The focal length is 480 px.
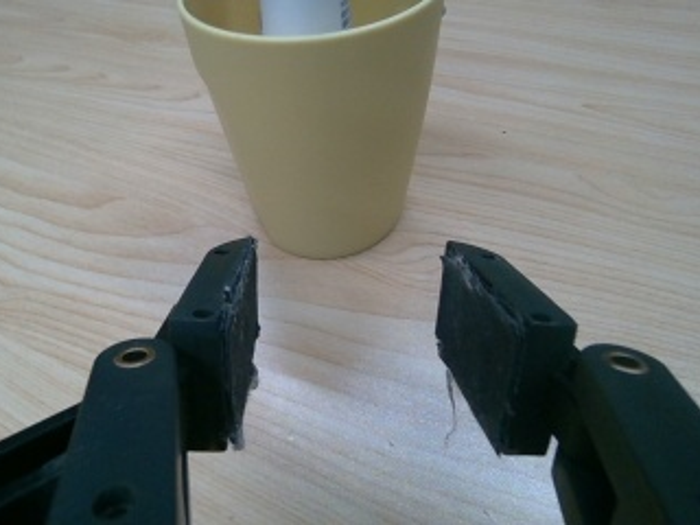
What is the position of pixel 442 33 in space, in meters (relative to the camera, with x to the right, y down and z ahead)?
(0.063, -0.157, 0.332)

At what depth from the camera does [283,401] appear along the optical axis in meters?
0.167

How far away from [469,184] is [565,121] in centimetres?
7.6

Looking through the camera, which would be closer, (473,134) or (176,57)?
(473,134)

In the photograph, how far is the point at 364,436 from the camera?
15.9 centimetres

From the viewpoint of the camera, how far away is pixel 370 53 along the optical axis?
131mm

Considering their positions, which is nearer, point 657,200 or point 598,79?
point 657,200

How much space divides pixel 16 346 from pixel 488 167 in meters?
0.228

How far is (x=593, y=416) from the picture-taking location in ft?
0.216

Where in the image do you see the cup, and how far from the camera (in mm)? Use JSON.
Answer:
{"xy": [320, 119], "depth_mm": 144}

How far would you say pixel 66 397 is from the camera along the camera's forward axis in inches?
6.66

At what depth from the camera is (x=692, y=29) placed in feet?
1.052

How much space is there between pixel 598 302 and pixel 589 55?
0.192 meters

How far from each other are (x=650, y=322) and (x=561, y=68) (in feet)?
0.588

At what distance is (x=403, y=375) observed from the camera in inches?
6.81

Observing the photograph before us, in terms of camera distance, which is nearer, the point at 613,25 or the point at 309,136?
the point at 309,136

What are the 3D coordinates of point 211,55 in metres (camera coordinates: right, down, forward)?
(-0.041, -0.061, 0.137)

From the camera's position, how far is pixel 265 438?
15.9 centimetres
